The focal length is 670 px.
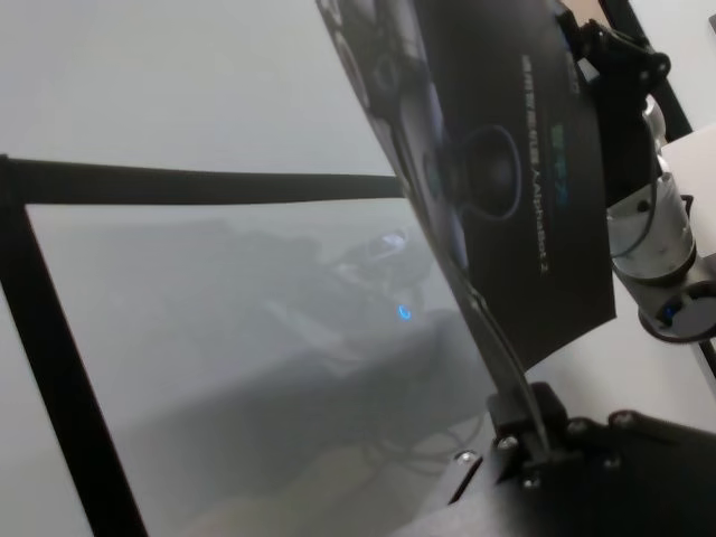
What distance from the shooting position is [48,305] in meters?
0.21
